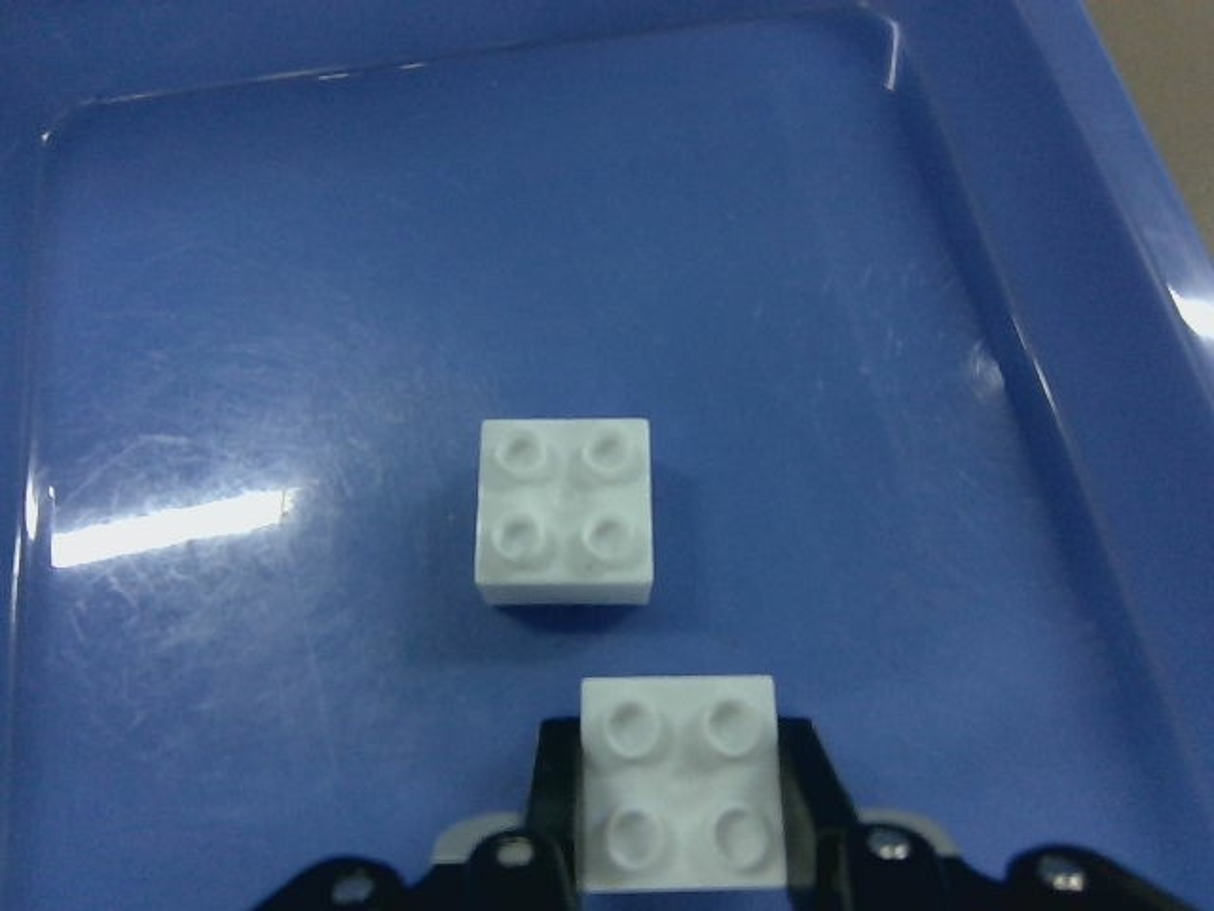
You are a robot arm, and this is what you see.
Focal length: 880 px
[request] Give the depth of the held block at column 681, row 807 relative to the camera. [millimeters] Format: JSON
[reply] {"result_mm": 139}
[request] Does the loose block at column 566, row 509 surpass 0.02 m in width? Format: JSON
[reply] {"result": true}
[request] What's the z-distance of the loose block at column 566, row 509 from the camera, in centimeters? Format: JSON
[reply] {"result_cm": 16.2}
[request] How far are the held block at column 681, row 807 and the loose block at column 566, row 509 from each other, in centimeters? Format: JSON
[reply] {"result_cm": 5.5}
